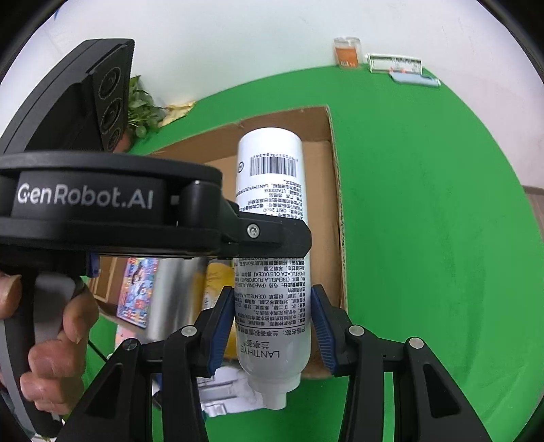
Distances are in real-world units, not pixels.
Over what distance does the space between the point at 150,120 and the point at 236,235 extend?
0.80m

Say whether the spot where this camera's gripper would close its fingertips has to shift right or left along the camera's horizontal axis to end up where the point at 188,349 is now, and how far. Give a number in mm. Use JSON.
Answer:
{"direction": "left", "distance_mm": 33}

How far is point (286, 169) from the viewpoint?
0.11m

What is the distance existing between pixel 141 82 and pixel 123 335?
0.85 meters

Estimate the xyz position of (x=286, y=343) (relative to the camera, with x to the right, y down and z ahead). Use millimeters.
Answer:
(7, 57, 99)

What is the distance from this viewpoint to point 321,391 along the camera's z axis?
15.6cm

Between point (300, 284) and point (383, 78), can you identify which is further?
point (383, 78)

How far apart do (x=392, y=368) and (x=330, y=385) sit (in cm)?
13.0

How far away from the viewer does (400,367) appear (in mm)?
61

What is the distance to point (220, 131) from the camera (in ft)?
1.01

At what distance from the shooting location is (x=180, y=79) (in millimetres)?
553

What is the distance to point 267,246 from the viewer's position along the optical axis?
9.2cm

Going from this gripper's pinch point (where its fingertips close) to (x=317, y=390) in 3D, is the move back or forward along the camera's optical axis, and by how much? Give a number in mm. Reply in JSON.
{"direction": "forward", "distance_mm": 29}

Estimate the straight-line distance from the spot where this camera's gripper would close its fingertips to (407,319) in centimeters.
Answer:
13.4

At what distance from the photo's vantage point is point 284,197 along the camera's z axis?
0.366 ft

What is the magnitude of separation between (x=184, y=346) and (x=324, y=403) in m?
0.17

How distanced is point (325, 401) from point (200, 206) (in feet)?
0.67

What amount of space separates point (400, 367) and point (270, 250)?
0.256 feet

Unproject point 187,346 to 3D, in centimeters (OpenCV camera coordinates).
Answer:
(-3.2, 4.2, 6.6)

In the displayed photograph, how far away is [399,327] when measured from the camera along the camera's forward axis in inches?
6.06

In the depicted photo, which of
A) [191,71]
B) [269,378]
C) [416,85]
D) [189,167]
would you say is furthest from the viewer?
[191,71]

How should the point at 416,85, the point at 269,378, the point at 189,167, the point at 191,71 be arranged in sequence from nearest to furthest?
1. the point at 189,167
2. the point at 269,378
3. the point at 416,85
4. the point at 191,71

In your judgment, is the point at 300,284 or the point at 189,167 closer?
the point at 189,167

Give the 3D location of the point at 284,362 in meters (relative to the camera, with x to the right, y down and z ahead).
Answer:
(0.006, 0.069, 0.098)

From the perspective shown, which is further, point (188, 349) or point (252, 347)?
point (252, 347)

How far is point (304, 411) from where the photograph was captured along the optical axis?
150 millimetres

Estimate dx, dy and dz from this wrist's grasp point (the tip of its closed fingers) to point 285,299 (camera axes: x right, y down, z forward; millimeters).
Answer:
(5, -4, -28)
